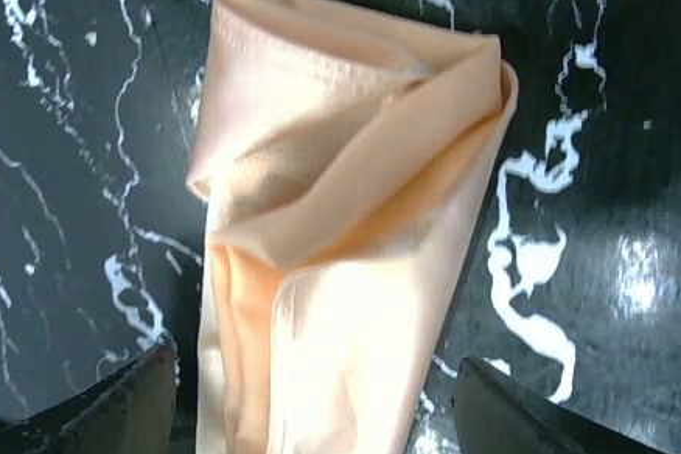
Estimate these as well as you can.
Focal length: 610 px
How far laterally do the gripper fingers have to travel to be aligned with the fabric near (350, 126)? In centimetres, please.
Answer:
right: 1.2 centimetres
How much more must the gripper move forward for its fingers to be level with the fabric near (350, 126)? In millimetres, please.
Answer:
around 60 millimetres
